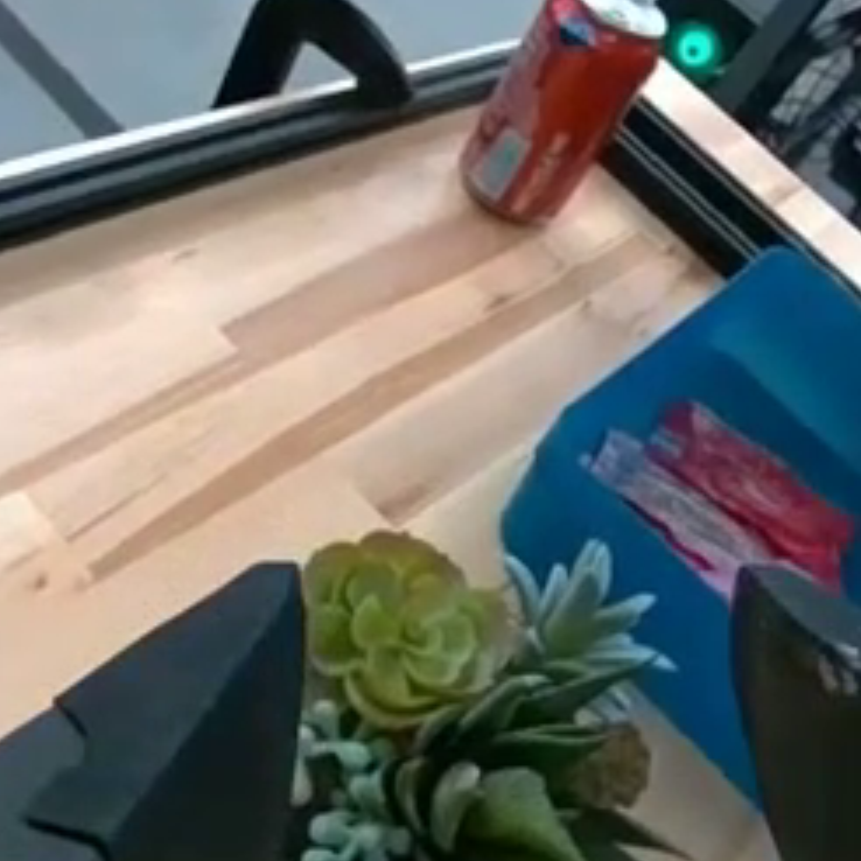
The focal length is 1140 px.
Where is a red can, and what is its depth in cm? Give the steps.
Position in the image: (586, 54)
Edge pixels: (508, 68), (610, 129)
Apparent size = √((610 - 508)² + (129 - 68)²) = 119 px
True size ≈ 6.1 cm
Depth = focal length × true size / apparent size = 1140 × 6.1 / 119 = 58.4 cm
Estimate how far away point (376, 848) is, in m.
0.292
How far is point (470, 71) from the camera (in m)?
0.683
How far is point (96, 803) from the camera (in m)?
0.062
